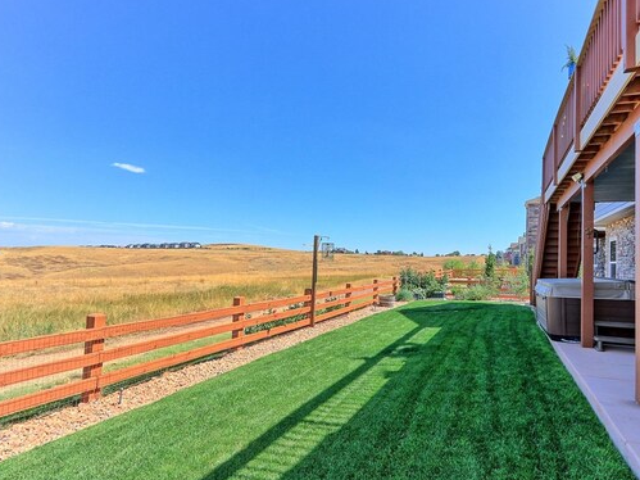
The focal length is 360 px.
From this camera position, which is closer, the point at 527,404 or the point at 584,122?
the point at 527,404

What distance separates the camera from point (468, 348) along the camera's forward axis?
568cm

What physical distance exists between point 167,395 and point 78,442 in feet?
3.86

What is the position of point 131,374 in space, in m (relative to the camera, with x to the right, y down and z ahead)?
(-2.22, 1.59, 4.31)

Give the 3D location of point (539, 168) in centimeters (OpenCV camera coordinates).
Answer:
(598, -193, 965)

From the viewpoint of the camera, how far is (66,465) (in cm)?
260

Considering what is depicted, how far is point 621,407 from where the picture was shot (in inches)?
114

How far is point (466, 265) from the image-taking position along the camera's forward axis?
25.2 meters

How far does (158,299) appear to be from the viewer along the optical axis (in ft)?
45.9

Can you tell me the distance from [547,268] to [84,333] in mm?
9675

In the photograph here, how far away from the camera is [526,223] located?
23598 millimetres

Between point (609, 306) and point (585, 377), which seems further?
point (609, 306)

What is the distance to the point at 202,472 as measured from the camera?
2.43 meters

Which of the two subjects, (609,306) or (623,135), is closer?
(623,135)

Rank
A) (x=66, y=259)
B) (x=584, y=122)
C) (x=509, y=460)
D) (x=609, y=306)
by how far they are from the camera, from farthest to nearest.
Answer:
(x=66, y=259)
(x=609, y=306)
(x=584, y=122)
(x=509, y=460)

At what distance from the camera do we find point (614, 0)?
3.24 metres

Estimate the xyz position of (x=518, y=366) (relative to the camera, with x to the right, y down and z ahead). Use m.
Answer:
(2.61, 1.66, 4.60)

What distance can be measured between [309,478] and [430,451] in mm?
910

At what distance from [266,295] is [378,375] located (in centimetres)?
1182

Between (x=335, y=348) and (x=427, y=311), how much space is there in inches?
203

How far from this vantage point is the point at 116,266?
42174 mm

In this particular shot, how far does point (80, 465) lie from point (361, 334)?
212 inches

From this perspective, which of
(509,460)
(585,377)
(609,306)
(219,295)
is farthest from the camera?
(219,295)
